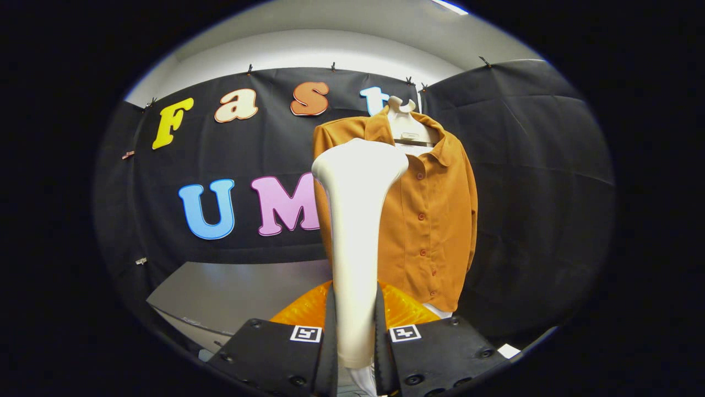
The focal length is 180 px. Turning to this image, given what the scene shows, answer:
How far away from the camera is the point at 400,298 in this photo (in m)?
0.103

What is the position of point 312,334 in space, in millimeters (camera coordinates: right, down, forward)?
(-20, 68, 60)

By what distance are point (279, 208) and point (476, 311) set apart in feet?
4.123

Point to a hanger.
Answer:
[405, 118]

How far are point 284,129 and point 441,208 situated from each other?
2.579 ft

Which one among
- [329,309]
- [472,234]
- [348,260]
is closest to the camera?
[329,309]

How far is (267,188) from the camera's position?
29.55 inches

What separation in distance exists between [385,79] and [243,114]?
94.6cm

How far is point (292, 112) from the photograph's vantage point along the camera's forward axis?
75.6 centimetres

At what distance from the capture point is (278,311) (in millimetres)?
268

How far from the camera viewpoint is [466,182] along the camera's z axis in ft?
1.309

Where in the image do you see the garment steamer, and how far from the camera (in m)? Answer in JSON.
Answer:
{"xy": [355, 220], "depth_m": 0.122}

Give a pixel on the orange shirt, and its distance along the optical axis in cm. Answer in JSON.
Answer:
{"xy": [429, 214], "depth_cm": 37.4}

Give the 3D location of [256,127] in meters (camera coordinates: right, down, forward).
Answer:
(-0.479, -0.432, 0.695)

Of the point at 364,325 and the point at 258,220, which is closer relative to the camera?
the point at 364,325

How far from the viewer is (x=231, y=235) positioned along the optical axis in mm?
694

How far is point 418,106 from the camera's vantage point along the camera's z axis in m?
1.060

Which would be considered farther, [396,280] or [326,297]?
[396,280]

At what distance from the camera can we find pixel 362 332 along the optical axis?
0.097m

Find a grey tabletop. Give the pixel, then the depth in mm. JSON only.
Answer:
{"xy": [231, 292], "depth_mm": 295}

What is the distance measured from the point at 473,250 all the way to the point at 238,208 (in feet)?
3.045
